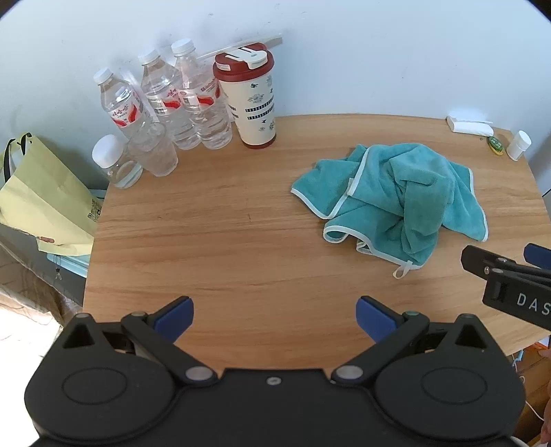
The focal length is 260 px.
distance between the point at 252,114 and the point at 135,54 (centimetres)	24.8
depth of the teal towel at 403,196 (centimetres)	32.6
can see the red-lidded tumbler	Yes
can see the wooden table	Yes
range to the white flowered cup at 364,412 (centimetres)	White flowered cup not found
